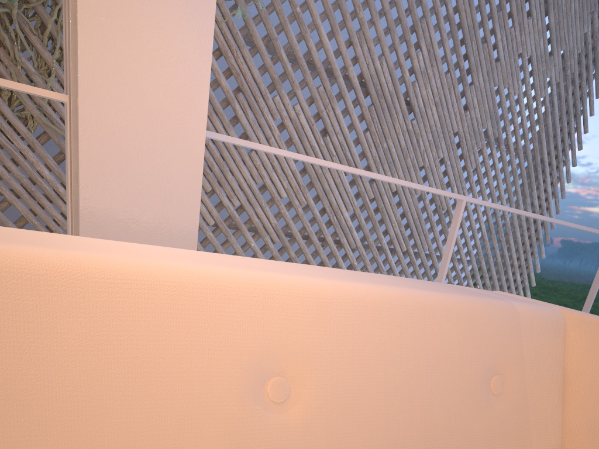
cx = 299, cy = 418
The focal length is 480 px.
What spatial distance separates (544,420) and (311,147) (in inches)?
92.2

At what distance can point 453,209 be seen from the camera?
319cm

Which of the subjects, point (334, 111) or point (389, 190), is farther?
point (389, 190)

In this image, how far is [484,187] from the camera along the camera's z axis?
319 cm

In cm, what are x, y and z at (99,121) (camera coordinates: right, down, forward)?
(-23, -34, 56)

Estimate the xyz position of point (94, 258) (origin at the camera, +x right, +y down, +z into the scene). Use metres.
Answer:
(-0.12, -0.10, 0.29)

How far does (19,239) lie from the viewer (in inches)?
11.7

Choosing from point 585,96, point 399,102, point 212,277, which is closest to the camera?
point 212,277

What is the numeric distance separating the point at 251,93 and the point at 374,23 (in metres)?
0.76

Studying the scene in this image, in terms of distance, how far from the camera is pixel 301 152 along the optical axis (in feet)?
7.80

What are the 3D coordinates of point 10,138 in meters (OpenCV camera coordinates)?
(-1.04, -1.01, 1.73)

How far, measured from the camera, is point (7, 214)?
297cm

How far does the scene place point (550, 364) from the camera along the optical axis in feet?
1.67

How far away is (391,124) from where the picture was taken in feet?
8.51

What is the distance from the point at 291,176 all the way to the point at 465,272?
1633mm

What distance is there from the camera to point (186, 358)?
32 cm

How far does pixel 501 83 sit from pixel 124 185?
3.24m

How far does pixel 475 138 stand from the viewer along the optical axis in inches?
118

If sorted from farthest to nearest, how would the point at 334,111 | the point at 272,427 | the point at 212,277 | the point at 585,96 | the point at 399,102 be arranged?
the point at 585,96
the point at 399,102
the point at 334,111
the point at 272,427
the point at 212,277

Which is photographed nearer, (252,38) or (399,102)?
(252,38)

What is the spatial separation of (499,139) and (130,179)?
129 inches

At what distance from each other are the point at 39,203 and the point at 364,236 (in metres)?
1.75

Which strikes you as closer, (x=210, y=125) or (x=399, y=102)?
(x=210, y=125)
